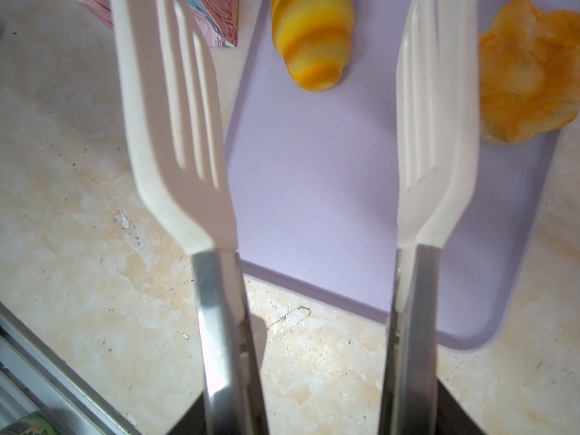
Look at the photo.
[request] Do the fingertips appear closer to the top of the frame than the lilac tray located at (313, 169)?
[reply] no
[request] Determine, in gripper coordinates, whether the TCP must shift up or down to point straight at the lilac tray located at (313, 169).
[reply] up
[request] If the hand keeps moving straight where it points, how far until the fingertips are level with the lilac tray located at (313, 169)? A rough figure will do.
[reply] 16 centimetres
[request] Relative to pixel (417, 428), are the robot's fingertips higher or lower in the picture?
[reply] higher
